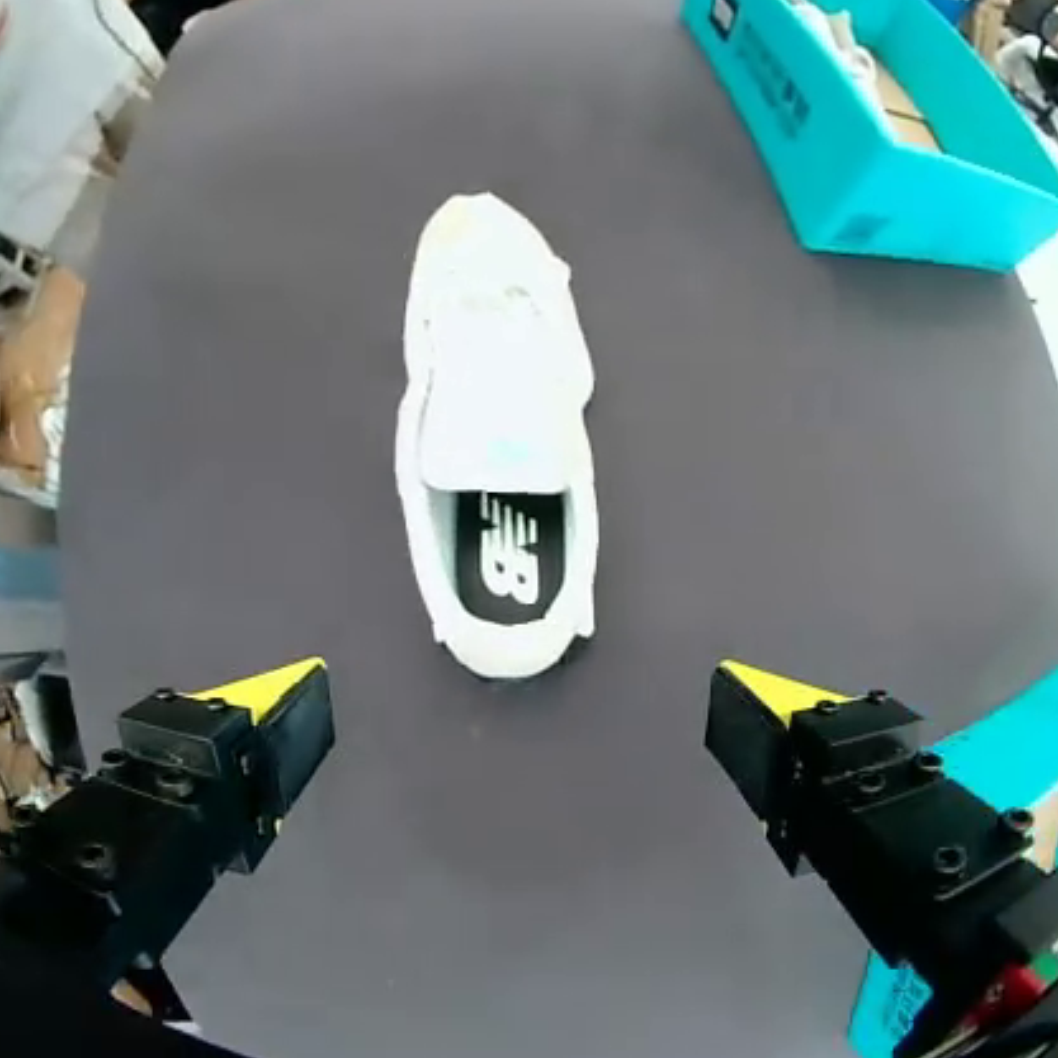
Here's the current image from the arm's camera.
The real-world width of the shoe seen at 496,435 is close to 0.091 m.
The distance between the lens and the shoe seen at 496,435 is 0.235 m.
